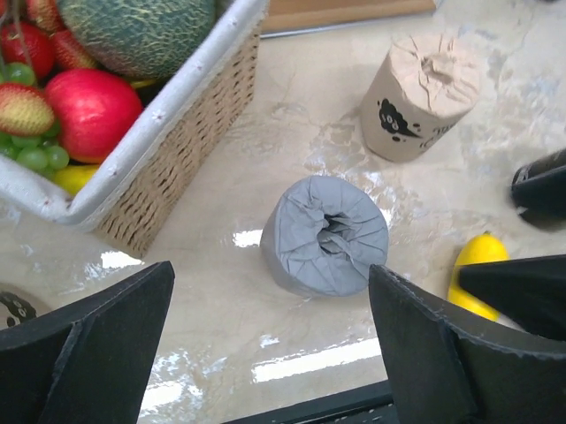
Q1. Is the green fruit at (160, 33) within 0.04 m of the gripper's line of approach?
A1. No.

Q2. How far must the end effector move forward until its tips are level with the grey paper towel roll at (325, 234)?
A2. 109 mm.

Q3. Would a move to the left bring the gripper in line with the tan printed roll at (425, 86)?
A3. No.

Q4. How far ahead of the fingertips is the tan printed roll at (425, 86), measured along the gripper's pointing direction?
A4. 248 mm.

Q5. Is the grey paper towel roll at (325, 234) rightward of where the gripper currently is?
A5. Yes.

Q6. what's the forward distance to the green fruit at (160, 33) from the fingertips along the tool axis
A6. 184 mm.

